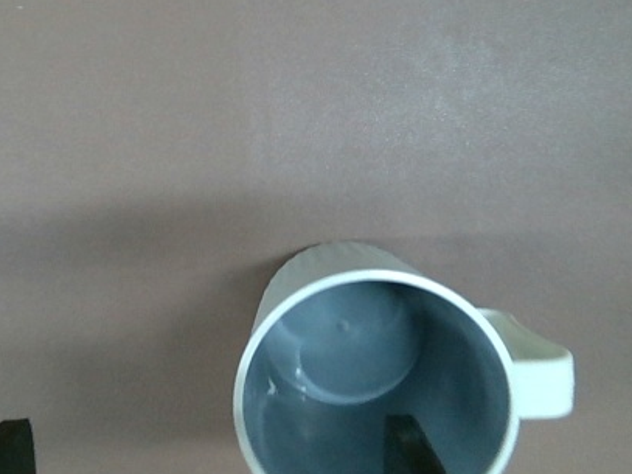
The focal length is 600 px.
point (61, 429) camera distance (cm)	27.2
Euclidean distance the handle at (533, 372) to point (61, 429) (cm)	20.7
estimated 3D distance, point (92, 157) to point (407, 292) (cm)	15.0
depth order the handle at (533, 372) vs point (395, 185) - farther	point (395, 185)
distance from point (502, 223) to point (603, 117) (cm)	6.1
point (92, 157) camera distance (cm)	25.8
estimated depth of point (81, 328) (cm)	26.7
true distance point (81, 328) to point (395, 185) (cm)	15.5
